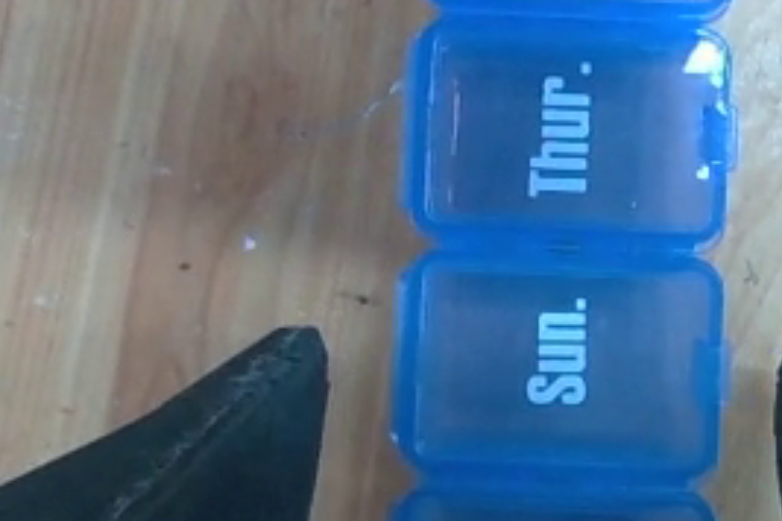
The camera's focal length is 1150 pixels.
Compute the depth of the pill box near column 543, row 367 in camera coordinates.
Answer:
It's about 137 mm away.
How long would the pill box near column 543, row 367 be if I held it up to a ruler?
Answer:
Maybe 39 mm.
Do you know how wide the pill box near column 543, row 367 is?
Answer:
26 mm
